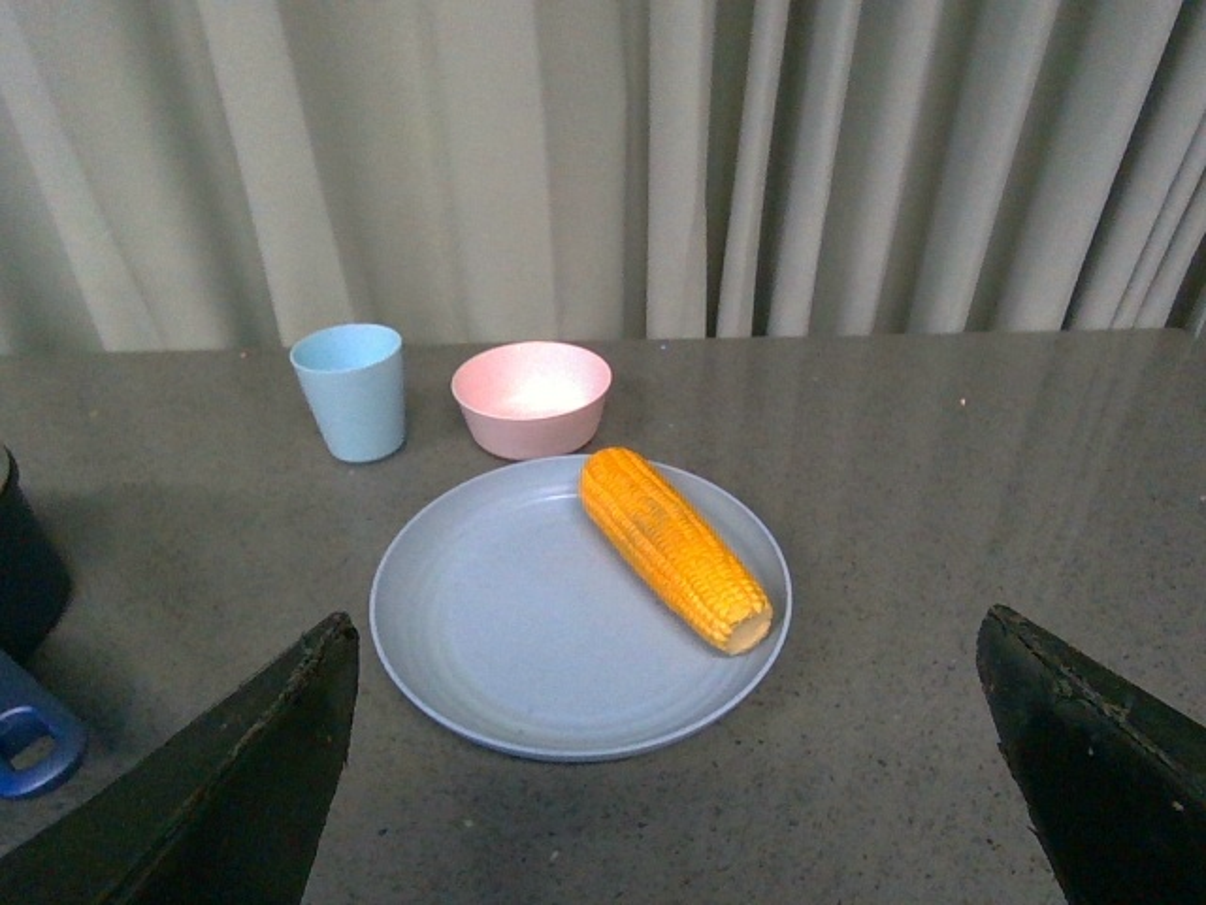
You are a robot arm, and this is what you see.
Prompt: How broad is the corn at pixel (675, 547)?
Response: 0.048 metres.

